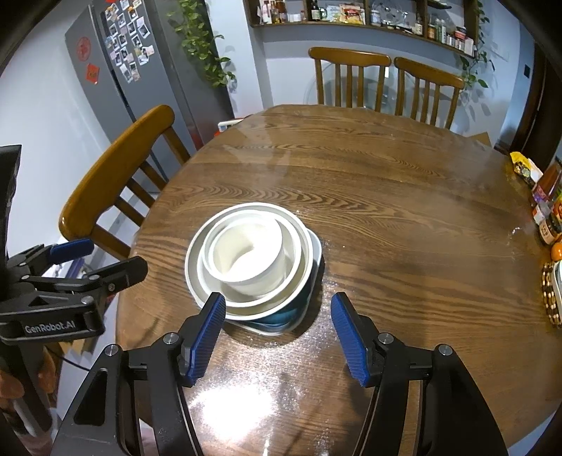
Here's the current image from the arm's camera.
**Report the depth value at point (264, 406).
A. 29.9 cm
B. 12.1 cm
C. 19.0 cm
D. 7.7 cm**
C. 19.0 cm

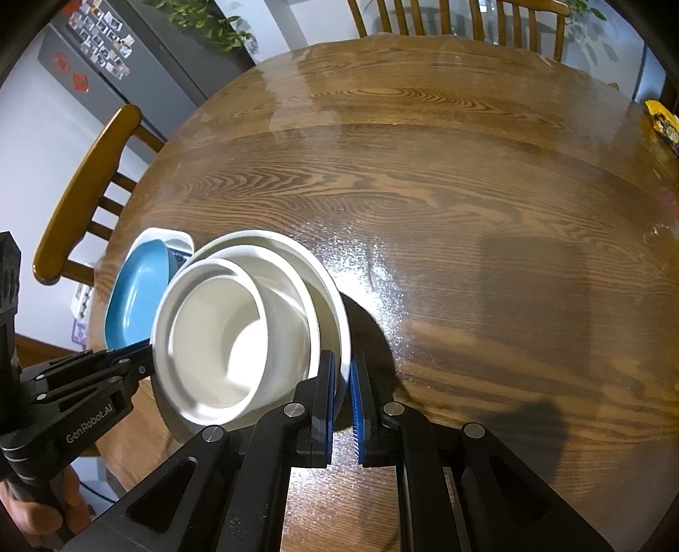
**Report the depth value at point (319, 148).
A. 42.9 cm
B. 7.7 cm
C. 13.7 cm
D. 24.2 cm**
D. 24.2 cm

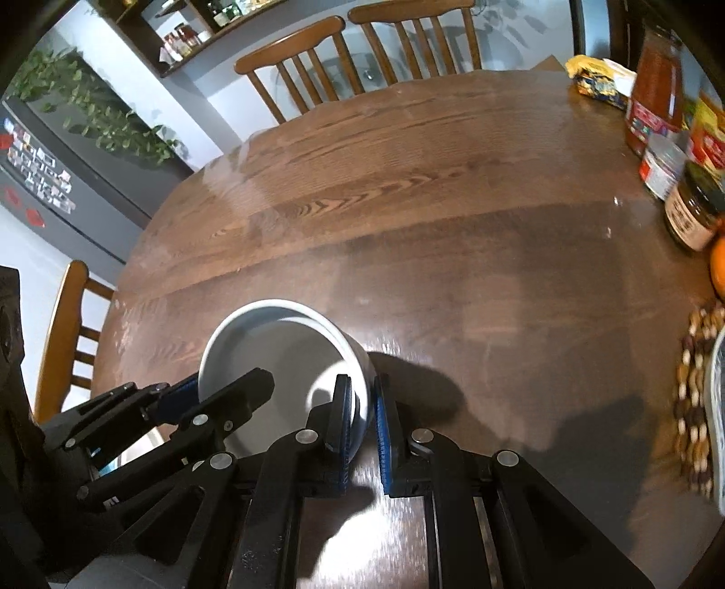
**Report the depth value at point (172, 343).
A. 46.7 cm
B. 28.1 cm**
B. 28.1 cm

